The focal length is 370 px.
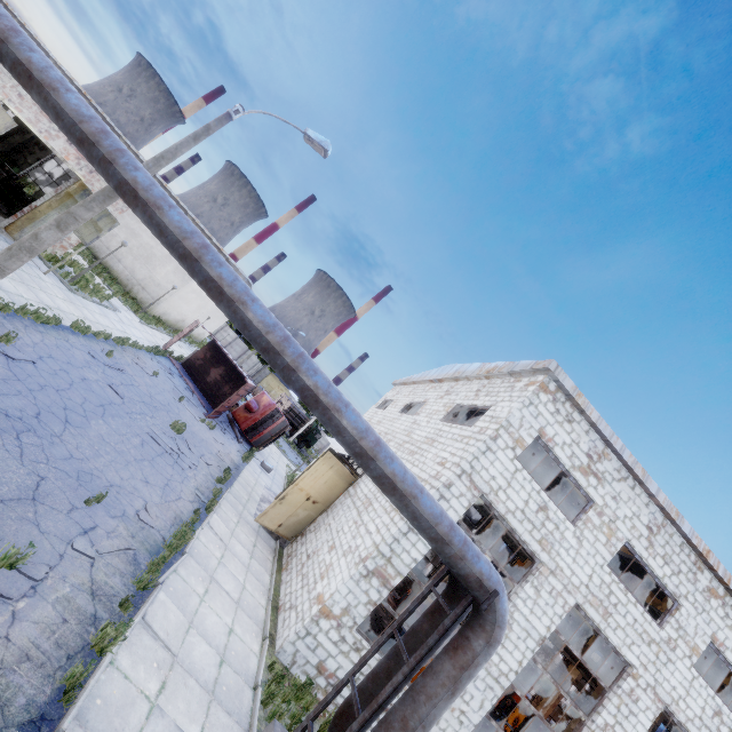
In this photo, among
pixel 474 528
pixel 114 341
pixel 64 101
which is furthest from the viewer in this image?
pixel 474 528

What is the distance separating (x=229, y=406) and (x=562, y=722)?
6807 cm

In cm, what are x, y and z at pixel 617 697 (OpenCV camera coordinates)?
(763, 1006, 1112)

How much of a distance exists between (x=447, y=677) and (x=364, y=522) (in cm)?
657

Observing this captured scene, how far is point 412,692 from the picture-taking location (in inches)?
233

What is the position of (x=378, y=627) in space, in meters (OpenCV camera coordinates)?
(0.57, 12.42, 17.39)

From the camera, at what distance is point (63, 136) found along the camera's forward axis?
1459 centimetres

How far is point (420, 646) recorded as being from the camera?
241 inches

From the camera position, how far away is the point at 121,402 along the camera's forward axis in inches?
519

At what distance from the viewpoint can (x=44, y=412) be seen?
352 inches

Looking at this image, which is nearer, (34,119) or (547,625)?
(547,625)

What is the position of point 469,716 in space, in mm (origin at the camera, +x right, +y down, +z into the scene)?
(2901, 9825, 10258)

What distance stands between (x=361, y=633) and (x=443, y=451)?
5.72 meters

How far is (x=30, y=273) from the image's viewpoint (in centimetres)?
1501

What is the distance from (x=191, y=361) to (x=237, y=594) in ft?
62.9

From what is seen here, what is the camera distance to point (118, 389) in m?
13.7

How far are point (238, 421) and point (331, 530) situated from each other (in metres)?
13.5

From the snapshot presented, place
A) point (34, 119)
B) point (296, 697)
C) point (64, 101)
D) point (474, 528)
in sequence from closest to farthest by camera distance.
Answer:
point (64, 101) → point (296, 697) → point (34, 119) → point (474, 528)

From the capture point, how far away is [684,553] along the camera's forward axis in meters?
11.9

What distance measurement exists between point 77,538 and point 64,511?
25.6 inches

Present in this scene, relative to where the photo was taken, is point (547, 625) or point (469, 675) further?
point (547, 625)

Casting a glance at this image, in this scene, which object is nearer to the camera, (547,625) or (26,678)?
(26,678)

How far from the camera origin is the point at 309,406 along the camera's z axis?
5.83 meters
